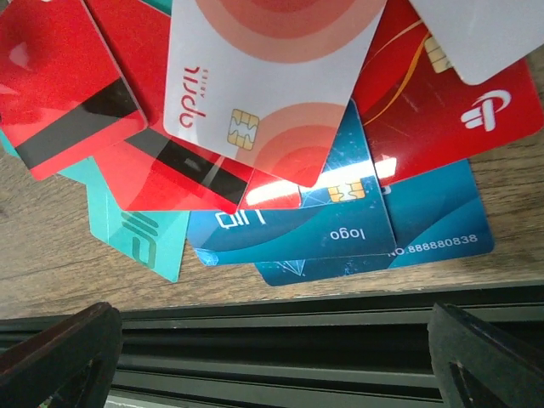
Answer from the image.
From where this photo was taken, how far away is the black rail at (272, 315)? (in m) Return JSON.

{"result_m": 0.172}

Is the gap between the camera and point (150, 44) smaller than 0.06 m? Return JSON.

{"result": false}

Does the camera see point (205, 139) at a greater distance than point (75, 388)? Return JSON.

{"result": true}

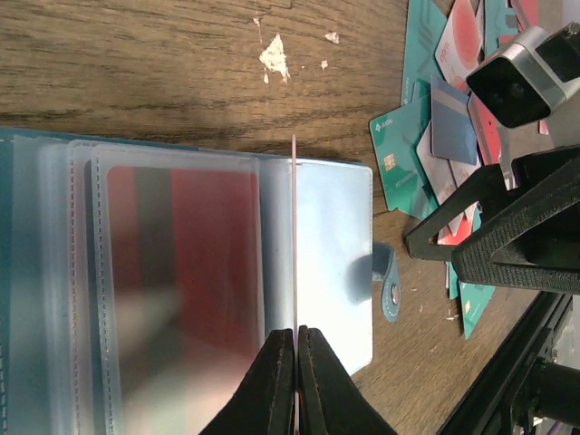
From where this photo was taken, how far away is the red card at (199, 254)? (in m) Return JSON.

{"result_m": 0.100}

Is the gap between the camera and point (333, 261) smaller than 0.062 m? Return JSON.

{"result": false}

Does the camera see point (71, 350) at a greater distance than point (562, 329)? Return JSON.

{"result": false}

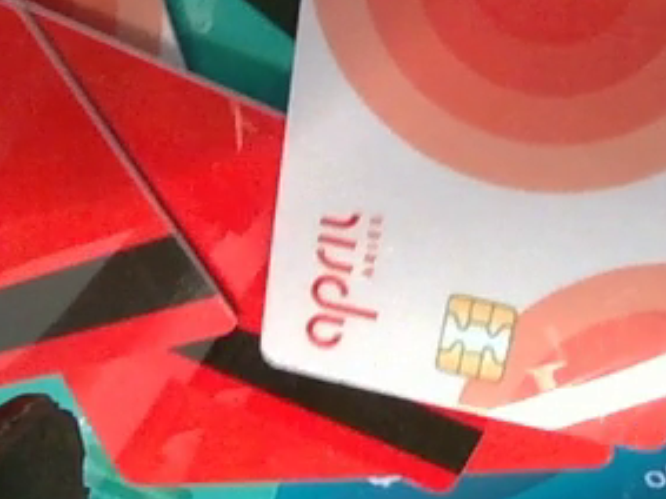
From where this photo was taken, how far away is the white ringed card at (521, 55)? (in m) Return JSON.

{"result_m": 0.104}

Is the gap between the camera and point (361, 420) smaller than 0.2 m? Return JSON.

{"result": true}

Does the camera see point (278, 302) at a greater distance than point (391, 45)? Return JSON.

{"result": true}

